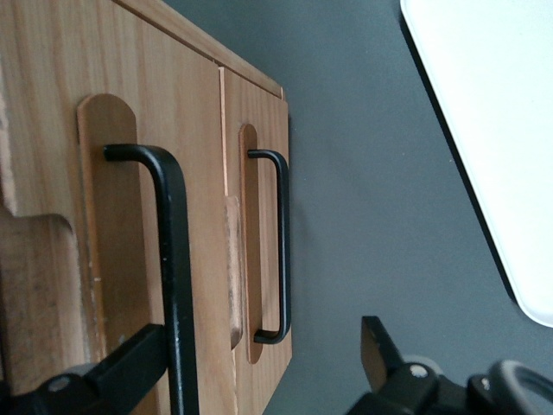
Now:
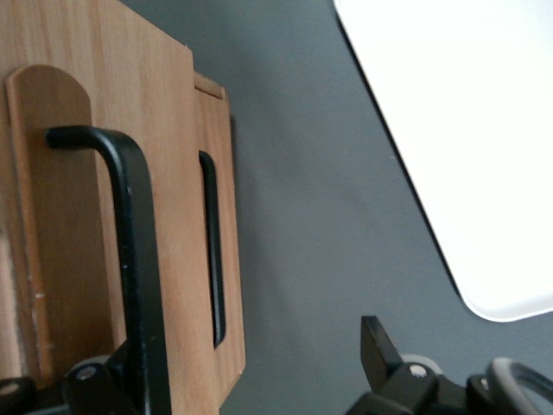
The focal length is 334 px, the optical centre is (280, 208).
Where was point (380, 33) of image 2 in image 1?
[445, 35]
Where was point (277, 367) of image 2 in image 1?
[323, 359]
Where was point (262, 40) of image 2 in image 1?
[322, 40]
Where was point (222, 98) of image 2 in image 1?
[281, 97]
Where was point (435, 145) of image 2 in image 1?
[497, 150]
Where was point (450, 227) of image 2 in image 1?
[508, 232]
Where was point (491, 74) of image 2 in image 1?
out of view
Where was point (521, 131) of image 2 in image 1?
out of view
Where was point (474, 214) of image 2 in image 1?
[534, 220]
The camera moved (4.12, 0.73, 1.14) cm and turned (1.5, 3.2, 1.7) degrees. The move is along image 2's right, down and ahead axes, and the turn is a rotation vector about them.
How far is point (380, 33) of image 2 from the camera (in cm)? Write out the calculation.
Same point in image 1: (445, 35)
Lens distortion: small
With the camera's turn undone = (445, 35) rotated by (-1.5, -3.2, -1.7) degrees = (416, 46)
Parallax in x = 416 - 380 = 36 px
Pixels from centre = 416 - 280 = 136 px
Depth = (focal length × move right - pixels from centre × move ahead) / parallax = (334 × 4.12 - 136 × 1.14) / 36 = (1376.08 - 155.04) / 36 = 1221.04 / 36 = 33.9 cm
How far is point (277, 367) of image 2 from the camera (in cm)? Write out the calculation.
Same point in image 1: (323, 359)
Lens distortion: small
With the camera's turn undone = (323, 359) rotated by (-1.5, -3.2, -1.7) degrees = (309, 368)
Parallax in x = 309 - 277 = 32 px
Pixels from centre = 309 - 280 = 29 px
Depth = (focal length × move right - pixels from centre × move ahead) / parallax = (334 × 4.12 - 29 × 1.14) / 32 = (1376.08 - 33.06) / 32 = 1343.02 / 32 = 42.0 cm
